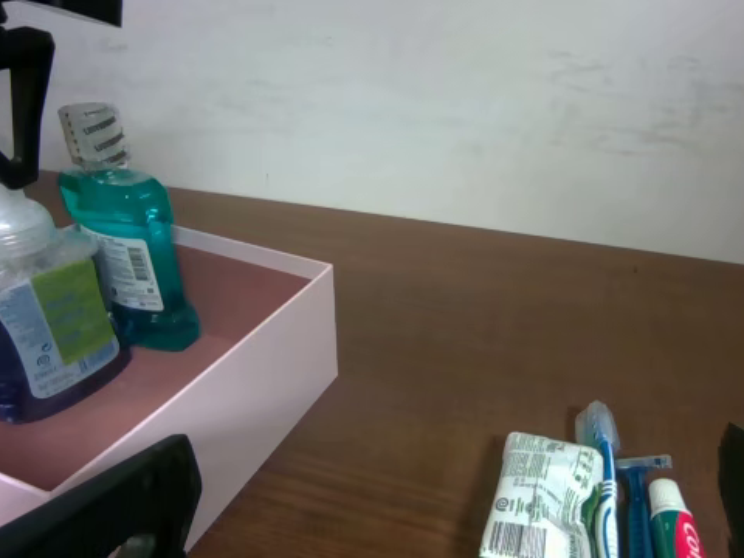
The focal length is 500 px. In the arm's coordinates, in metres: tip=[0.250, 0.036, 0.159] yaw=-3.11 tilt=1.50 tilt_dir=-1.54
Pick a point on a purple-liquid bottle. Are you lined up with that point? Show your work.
Purple-liquid bottle: pixel (33, 310)
Going straight down, the gripper lands: below the picture
Offset right in the picture ≈ -0.222 m
Offset up in the picture ≈ 0.166 m
Picture right, in the arm's axes = (cos(yaw), sin(yaw)) = (cos(-3.11), sin(-3.11)) = (-1.000, -0.032)
Picture up, in the arm's axes = (-sin(yaw), cos(yaw)) = (0.032, -1.000)
Move = offset right × picture right + offset up × picture up = -0.222 × (-1.000, -0.032) + 0.166 × (0.032, -1.000) = (0.227, -0.159) m
New position = tip + move = (0.250, 0.036) + (0.227, -0.159) = (0.477, -0.123) m
Length of the move = √(0.227² + (-0.159)²) = 0.277 m
Lined up (within 0.02 m)? 0.277 ≥ 0.02, so no
